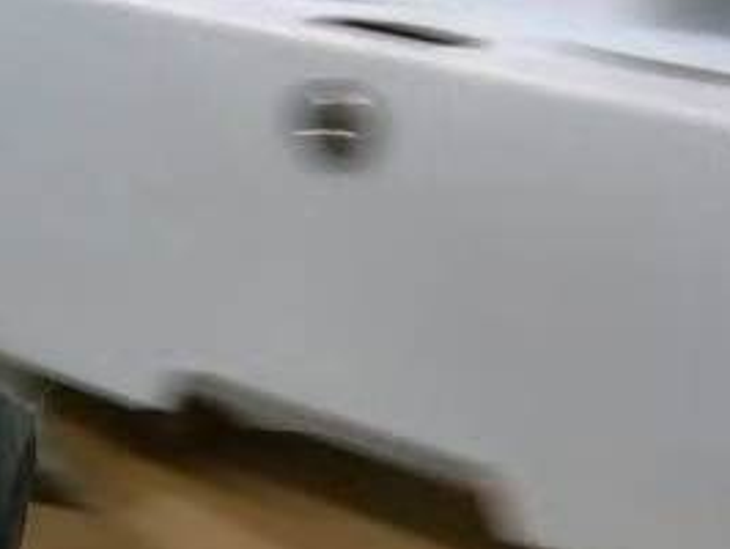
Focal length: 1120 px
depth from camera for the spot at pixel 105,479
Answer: 17.5in
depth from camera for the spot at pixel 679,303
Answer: 10.4in
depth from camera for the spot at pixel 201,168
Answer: 11.9in
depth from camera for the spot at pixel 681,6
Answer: 9.8in
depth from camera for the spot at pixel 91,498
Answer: 17.5in
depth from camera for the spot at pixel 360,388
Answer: 12.6in
